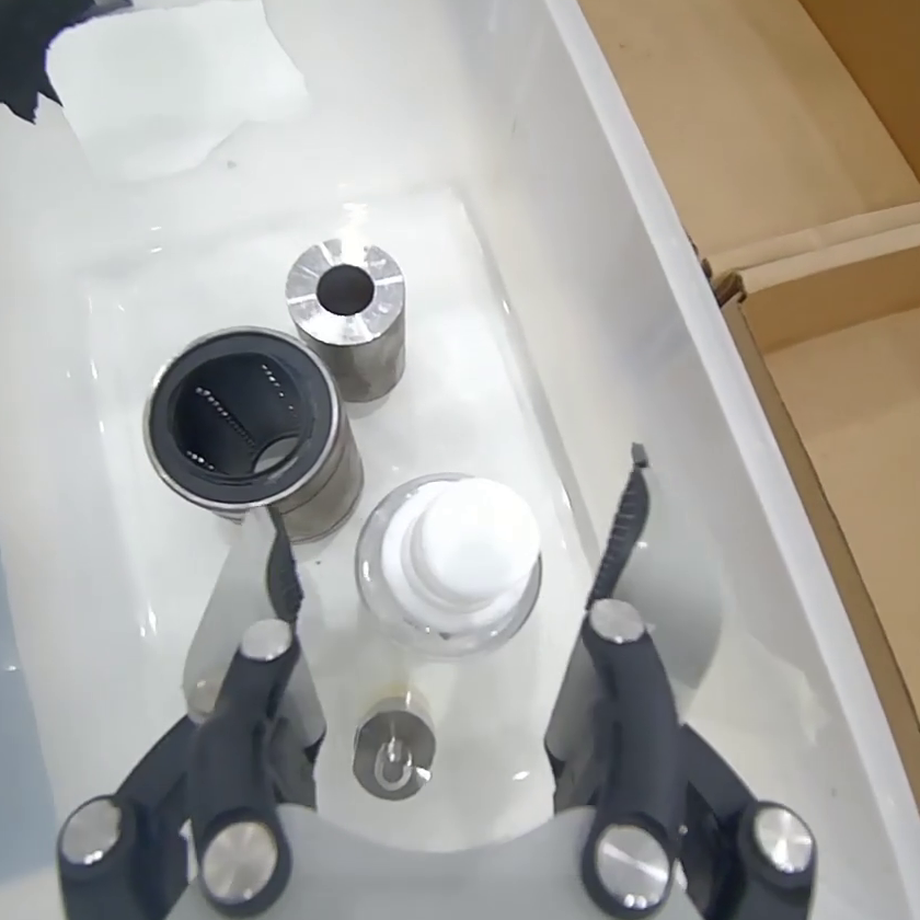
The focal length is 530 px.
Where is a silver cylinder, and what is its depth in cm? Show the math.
Position in the image: (343, 289)
Edges: (294, 320), (404, 320)
Apparent span = 404 - 294 = 110 px
Real span ≈ 3.4 cm
Depth = focal length * real span / apparent span = 530 * 3.4 / 110 = 16.4 cm
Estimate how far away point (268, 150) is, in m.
0.192
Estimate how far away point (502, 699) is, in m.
0.195
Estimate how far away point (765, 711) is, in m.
0.136
